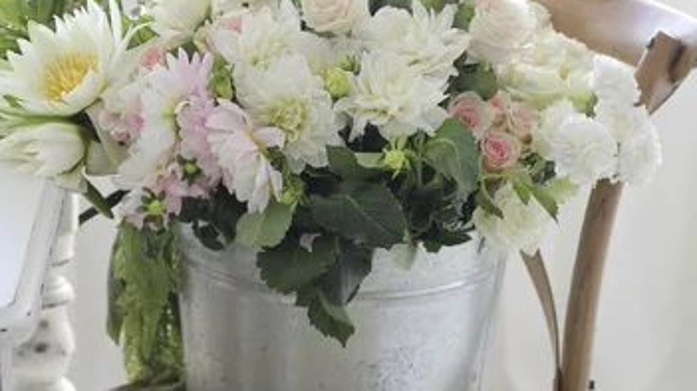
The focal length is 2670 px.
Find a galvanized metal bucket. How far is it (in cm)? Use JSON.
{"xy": [332, 382], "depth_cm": 252.4}
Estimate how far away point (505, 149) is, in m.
2.450
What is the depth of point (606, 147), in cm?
244.0
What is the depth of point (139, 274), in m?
2.618
